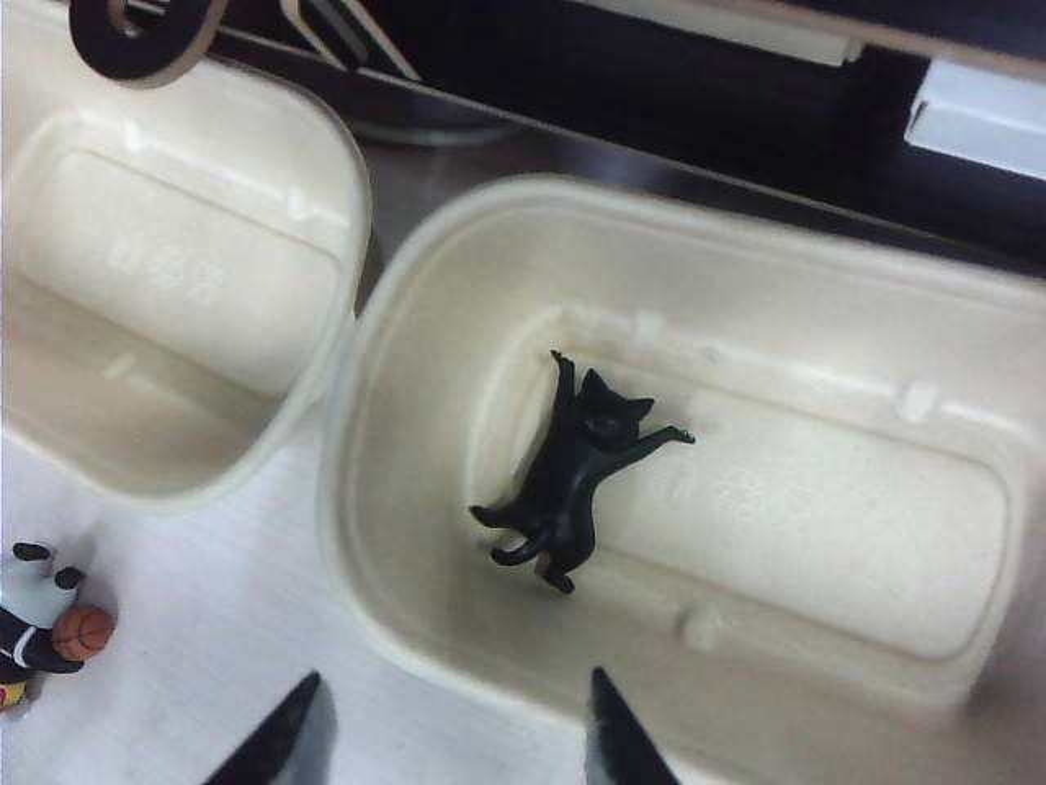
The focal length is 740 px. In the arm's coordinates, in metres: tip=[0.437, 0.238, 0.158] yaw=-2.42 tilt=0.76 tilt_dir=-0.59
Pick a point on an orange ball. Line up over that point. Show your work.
Orange ball: at (84, 633)
Where the gripper would land: (600, 602)
Error right in the image ≈ -0.158 m
Error up in the image ≈ -0.016 m
Image right, in the arm's axes = (cos(yaw), sin(yaw)) = (cos(-2.42), sin(-2.42)) = (-0.751, -0.661)
Image up, in the arm's axes = (-sin(yaw), cos(yaw)) = (0.661, -0.751)
Move = error right * image right + error up * image up = -0.158 * (-0.751, -0.661) + (-0.016) * (0.661, -0.751) = (0.108, 0.116) m
New position = tip + move = (0.437, 0.238) + (0.108, 0.116) = (0.545, 0.354) m
Length of the move = sqrt(0.108^2 + 0.116^2) = 0.158 m
Lined up before the move (within 0.02 m)? 0.158 >= 0.02, so no
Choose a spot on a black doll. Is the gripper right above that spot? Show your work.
Black doll: at (574, 475)
Where the gripper would land: (600, 602)
Error right in the image ≈ -0.004 m
Error up in the image ≈ 0.032 m
Image right, in the arm's axes = (cos(yaw), sin(yaw)) = (cos(-2.42), sin(-2.42)) = (-0.751, -0.661)
Image up, in the arm's axes = (-sin(yaw), cos(yaw)) = (0.661, -0.751)
Move = error right * image right + error up * image up = -0.004 * (-0.751, -0.661) + 0.032 * (0.661, -0.751) = (0.024, -0.021) m
New position = tip + move = (0.437, 0.238) + (0.024, -0.021) = (0.461, 0.217) m
Length of the move = sqrt(0.024^2 + (-0.021)^2) = 0.032 m
Lined up (within 0.02 m)? 0.032 >= 0.02, so no
